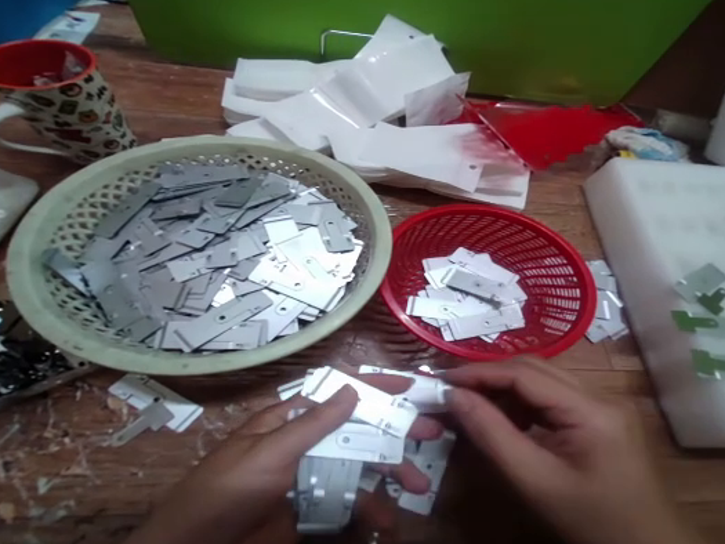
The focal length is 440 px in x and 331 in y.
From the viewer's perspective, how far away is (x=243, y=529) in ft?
0.749

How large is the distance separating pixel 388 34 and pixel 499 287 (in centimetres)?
37.4

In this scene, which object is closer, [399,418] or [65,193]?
[399,418]

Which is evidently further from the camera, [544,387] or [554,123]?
[554,123]

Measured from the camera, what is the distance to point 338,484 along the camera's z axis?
0.837 ft

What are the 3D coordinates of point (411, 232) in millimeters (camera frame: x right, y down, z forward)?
(43, -46, 367)

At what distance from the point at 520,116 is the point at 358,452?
0.528m

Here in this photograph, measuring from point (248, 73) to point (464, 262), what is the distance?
13.99 inches

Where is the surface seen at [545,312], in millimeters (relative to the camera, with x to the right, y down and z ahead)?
(162, 46, 380)

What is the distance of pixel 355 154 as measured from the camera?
39.7 centimetres

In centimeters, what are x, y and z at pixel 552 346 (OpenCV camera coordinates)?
(12.8, 6.6, 29.4)

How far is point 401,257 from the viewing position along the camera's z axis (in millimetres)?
376

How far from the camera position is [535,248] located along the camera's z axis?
1.228ft

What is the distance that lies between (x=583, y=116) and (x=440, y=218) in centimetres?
36.3

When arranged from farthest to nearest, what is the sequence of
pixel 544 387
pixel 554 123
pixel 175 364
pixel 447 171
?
pixel 554 123, pixel 447 171, pixel 175 364, pixel 544 387

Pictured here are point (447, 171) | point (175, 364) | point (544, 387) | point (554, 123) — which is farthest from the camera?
point (554, 123)

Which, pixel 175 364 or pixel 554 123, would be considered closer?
pixel 175 364

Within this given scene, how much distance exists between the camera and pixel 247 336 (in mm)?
298

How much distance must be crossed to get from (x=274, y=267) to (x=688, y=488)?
1.200 feet

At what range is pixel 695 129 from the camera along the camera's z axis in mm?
510

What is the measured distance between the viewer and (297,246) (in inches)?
12.83

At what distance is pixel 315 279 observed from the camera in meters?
0.316

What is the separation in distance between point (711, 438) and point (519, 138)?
430mm
